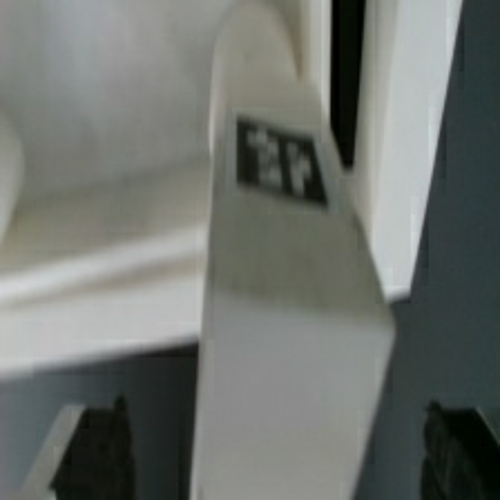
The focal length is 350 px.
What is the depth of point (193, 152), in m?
0.160
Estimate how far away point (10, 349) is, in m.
0.165
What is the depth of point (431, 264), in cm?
19.6
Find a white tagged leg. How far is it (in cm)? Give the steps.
Position in the image: (286, 268)
Endpoints: (210, 249), (369, 256)
Apparent size = √((369 - 210)² + (256 - 249)²) = 159 px
Physical size ≈ 3.0 cm
Distance from the camera = focal length × physical size / apparent size = 350 × 3.0 / 159 = 6.6 cm
